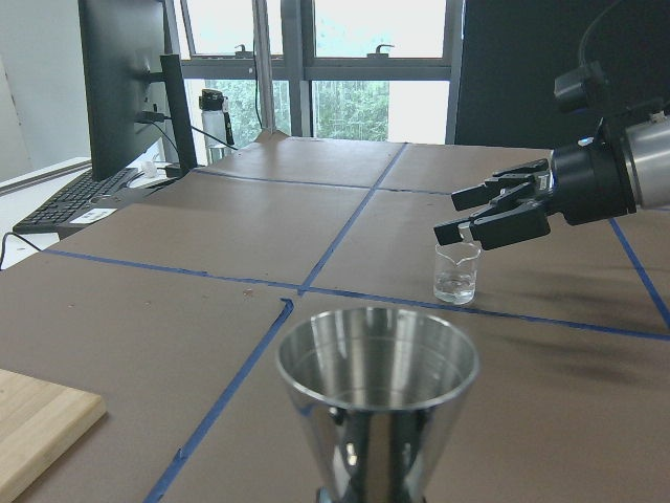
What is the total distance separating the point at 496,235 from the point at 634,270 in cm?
28.9

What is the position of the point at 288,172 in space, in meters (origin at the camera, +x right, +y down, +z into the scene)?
(-0.101, -0.175, 1.042)

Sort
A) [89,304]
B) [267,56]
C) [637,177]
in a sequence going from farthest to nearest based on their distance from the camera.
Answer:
1. [267,56]
2. [89,304]
3. [637,177]

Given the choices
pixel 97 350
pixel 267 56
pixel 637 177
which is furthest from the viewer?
pixel 267 56

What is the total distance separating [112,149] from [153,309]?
0.478m

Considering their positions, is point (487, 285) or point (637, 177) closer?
point (637, 177)

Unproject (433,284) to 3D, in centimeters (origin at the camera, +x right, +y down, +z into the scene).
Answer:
(11.9, 3.7, 59.0)

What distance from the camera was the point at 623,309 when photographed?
53.3 cm

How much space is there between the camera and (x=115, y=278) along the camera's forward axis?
2.022ft

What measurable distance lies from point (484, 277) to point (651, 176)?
9.84 inches

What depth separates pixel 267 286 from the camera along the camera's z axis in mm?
594

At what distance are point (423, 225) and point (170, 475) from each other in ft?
1.723

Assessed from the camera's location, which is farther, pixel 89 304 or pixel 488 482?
pixel 89 304

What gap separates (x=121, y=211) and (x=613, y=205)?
73.8 cm

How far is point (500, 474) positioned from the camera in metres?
0.343

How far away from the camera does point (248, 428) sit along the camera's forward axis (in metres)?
0.387

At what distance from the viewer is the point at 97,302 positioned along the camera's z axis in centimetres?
56.4

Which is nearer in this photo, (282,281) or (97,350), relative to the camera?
(97,350)

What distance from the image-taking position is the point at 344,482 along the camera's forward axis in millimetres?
178

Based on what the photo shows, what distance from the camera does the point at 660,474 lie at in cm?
34.0

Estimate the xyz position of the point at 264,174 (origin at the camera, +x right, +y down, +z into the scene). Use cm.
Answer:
(-15.0, -16.8, 102.9)

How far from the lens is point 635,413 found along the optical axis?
1.289ft

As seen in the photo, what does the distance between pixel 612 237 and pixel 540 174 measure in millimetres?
324
